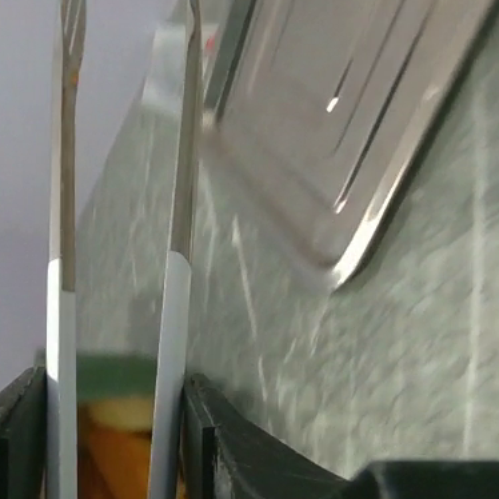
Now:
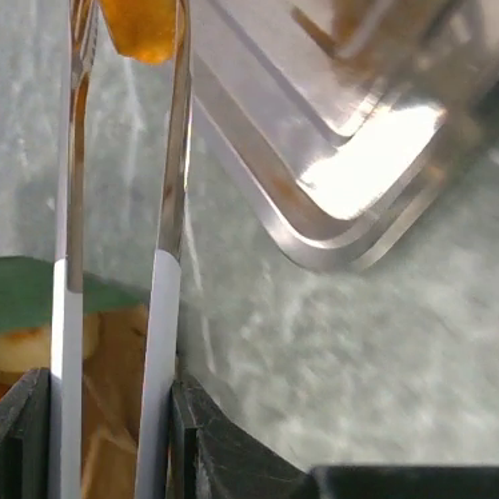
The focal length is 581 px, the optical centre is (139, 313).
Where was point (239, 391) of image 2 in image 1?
[284, 407]
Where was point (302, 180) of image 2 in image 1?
[314, 237]
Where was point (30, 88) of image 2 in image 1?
[141, 225]
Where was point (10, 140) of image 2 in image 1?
[125, 267]
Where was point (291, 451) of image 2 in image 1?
[319, 442]
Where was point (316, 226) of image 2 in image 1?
[323, 263]
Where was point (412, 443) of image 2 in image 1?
[394, 401]
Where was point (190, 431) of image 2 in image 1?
on the gripper
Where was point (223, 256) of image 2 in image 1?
[270, 307]
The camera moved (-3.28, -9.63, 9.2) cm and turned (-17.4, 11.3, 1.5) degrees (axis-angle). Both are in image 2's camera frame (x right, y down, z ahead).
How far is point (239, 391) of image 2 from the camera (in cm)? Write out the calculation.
Same point in image 1: (284, 407)
Lens distortion: small
With the camera's turn undone = (284, 407) rotated by (17.4, -11.3, -1.5) degrees = (166, 226)
Parallax in y = 226 - 391 = -165 px
Pixels from centre = 226 - 313 = -87 px
Depth = (focal length * move down - pixels from centre * move ahead) / parallax = (581 * (-9.63) - (-87) * 9.2) / (-165) = (-5595.03 - (-800.4)) / (-165) = -4794.63 / (-165) = 29.1 cm
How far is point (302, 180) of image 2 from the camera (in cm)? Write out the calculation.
Same point in image 1: (314, 237)
Lens distortion: small
With the camera's turn undone = (314, 237) rotated by (17.4, -11.3, -1.5) degrees = (199, 47)
Parallax in y = 47 - 180 = -133 px
Pixels from centre = 47 - 313 = -266 px
Depth = (focal length * move down - pixels from centre * move ahead) / parallax = (581 * (-9.63) - (-266) * 9.2) / (-133) = (-5595.03 - (-2447.2)) / (-133) = -3147.83 / (-133) = 23.7 cm
